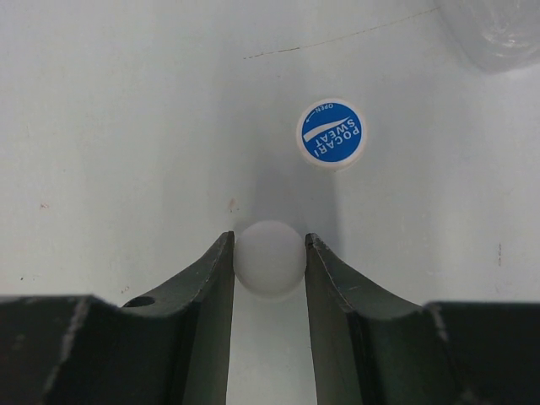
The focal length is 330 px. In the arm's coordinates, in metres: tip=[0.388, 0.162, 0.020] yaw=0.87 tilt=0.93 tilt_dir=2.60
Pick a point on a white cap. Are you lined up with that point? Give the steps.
White cap: pixel (268, 258)
Spot straight below the gripper: (271, 242)
Offset right in the picture: about 0.001 m
Offset up in the picture: about -0.006 m
Picture right, in the arm's axes = (cos(yaw), sin(yaw)) = (cos(0.87), sin(0.87)) = (0.645, 0.764)
Picture up, in the arm's axes = (-sin(yaw), cos(yaw)) = (-0.764, 0.645)
Move = offset right * picture right + offset up * picture up = 0.001 * (0.645, 0.764) + (-0.006) * (-0.764, 0.645) = (0.005, -0.003) m
New position = tip + move = (0.388, 0.162) + (0.005, -0.003) = (0.393, 0.159) m
Distance to move = sqrt(0.005^2 + (-0.003)^2) = 0.006 m
Lined up (within 0.02 m)? 0.006 < 0.02, so yes
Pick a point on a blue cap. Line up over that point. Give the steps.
Blue cap: pixel (332, 133)
Spot straight below the gripper: (271, 242)
Offset right in the picture: about 0.028 m
Offset up in the picture: about 0.046 m
Picture right, in the arm's axes = (cos(yaw), sin(yaw)) = (cos(0.87), sin(0.87)) = (0.645, 0.764)
Picture up, in the arm's axes = (-sin(yaw), cos(yaw)) = (-0.764, 0.645)
Move = offset right * picture right + offset up * picture up = 0.028 * (0.645, 0.764) + 0.046 * (-0.764, 0.645) = (-0.017, 0.051) m
New position = tip + move = (0.388, 0.162) + (-0.017, 0.051) = (0.371, 0.213) m
Distance to move = sqrt((-0.017)^2 + 0.051^2) = 0.054 m
Lined up before the move (within 0.02 m)? 0.054 >= 0.02, so no
